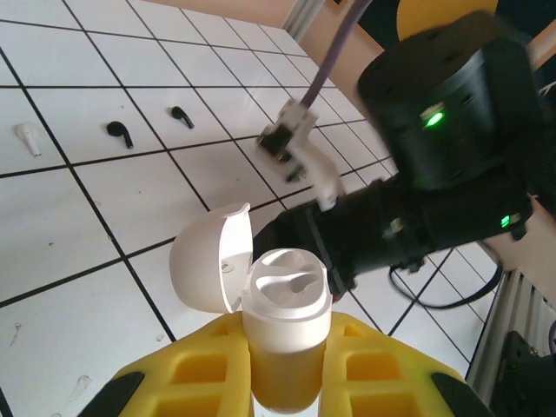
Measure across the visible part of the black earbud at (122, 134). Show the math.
True size ≈ 2.9 cm
Edge pixels: (108, 123), (131, 141)
Apparent size = sqrt((131 - 108)^2 + (141 - 123)^2) = 29 px
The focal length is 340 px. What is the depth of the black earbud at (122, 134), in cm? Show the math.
Distance = focal length * true size / apparent size = 340 * 2.9 / 29 = 34.0 cm
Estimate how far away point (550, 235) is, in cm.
63.9
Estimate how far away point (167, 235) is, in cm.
30.9
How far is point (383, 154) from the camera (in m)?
0.670
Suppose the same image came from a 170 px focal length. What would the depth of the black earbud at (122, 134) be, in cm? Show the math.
Distance = focal length * true size / apparent size = 170 * 2.9 / 29 = 17.0 cm
